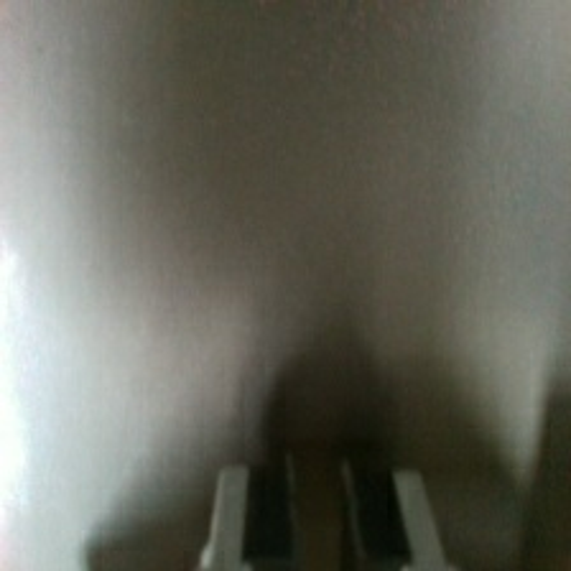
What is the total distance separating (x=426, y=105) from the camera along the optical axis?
0.069 meters

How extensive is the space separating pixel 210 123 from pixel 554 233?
0.209 ft

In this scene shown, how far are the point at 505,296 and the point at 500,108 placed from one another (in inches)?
0.82

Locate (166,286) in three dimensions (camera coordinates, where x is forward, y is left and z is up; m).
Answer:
(0.077, 0.024, -0.001)

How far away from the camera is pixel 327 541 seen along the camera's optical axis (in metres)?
0.092

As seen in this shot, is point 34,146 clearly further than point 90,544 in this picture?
No

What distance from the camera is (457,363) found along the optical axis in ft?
0.266

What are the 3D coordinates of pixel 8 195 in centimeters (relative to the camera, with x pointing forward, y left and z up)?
(7.3, 5.1, 0.9)

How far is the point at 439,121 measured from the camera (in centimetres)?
7.0

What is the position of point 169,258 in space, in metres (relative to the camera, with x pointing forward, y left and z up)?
(0.076, 0.023, 0.002)

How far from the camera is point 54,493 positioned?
3.50 inches

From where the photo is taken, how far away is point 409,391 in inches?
3.26

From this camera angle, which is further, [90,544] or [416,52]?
[90,544]

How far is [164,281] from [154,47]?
0.024m

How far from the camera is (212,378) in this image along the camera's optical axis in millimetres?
82

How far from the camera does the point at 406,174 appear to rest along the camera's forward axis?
72mm

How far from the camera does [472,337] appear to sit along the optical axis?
80mm

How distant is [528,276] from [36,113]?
9.1 centimetres

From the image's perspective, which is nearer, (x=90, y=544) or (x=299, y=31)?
(x=299, y=31)

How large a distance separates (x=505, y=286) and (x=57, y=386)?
9.0 centimetres
